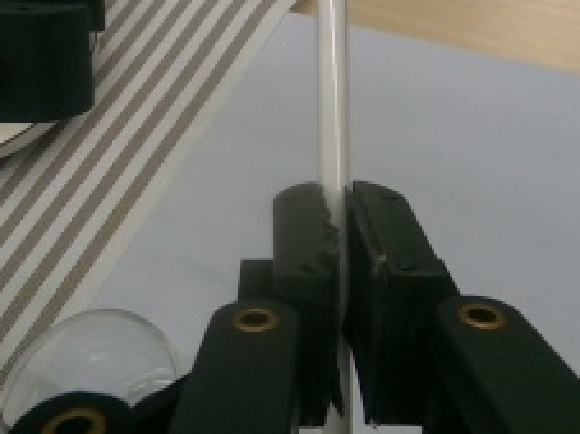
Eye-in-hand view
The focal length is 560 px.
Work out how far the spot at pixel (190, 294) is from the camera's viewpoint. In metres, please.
0.31 metres
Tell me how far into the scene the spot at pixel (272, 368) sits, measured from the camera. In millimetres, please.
62 millimetres
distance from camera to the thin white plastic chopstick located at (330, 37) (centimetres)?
9 centimetres
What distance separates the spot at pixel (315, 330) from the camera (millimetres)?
78 millimetres
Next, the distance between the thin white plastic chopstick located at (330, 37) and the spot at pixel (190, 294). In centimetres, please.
24 centimetres
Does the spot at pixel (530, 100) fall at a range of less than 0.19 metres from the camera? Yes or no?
no
